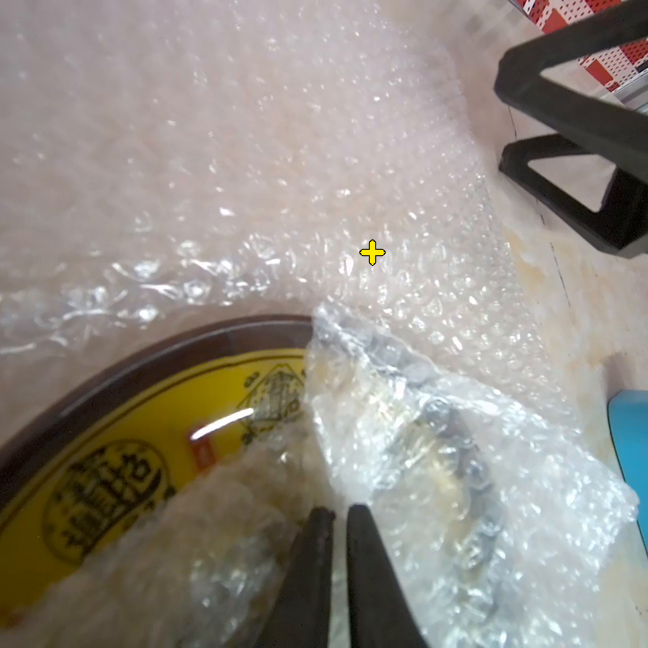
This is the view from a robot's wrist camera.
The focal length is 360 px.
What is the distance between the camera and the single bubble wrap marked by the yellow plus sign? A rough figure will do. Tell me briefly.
Around 0.13 metres.
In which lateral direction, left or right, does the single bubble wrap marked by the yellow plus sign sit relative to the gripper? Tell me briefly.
right
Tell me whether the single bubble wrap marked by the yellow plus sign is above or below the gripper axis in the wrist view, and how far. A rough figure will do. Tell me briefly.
Offset is 0.05 metres up.
